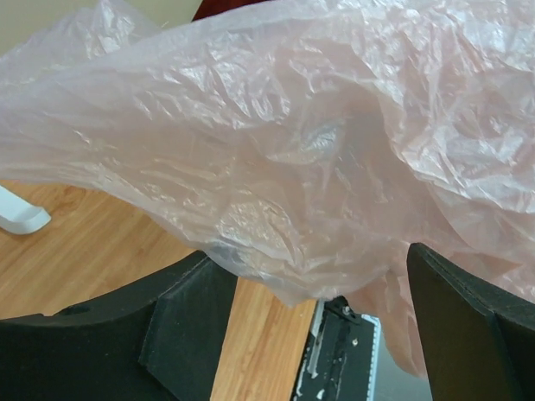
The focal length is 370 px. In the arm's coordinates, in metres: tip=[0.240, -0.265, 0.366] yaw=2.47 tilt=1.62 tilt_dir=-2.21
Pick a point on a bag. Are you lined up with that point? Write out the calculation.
Bag: at (336, 124)
Going straight down, the gripper lands at: (322, 243)
Offset right in the image ≈ -0.019 m (as if seen from straight overhead; perspective puts the point's pixel right of the landing spot)
Offset up in the image ≈ 0.021 m
Image right, in the arm's axes = (cos(yaw), sin(yaw)) = (cos(2.47), sin(2.47)) = (-0.783, 0.622)
Image up, in the arm's axes = (-sin(yaw), cos(yaw)) = (-0.622, -0.783)
Move = offset right × image right + offset up × image up = -0.019 × (-0.783, 0.622) + 0.021 × (-0.622, -0.783) = (0.002, -0.028) m
Target = tip + move = (0.240, -0.265) + (0.002, -0.028) = (0.242, -0.293) m
Length of the move = √(0.002² + (-0.028)²) = 0.028 m
Lined up (within 0.02 m)? 0.028 ≥ 0.02, so no
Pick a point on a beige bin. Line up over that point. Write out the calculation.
Beige bin: at (0, 12)
Going straight down, the gripper lands at: (322, 243)
Offset right in the image ≈ -0.254 m
Offset up in the image ≈ 0.278 m
Image right, in the arm's axes = (cos(yaw), sin(yaw)) = (cos(2.47), sin(2.47)) = (-0.783, 0.622)
Image up, in the arm's axes = (-sin(yaw), cos(yaw)) = (-0.622, -0.783)
Move = offset right × image right + offset up × image up = -0.254 × (-0.783, 0.622) + 0.278 × (-0.622, -0.783) = (0.026, -0.376) m
Target = tip + move = (0.240, -0.265) + (0.026, -0.376) = (0.266, -0.641) m
Length of the move = √(0.026² + (-0.376)²) = 0.377 m
Already lined up (within 0.02 m)? 0.377 ≥ 0.02, so no
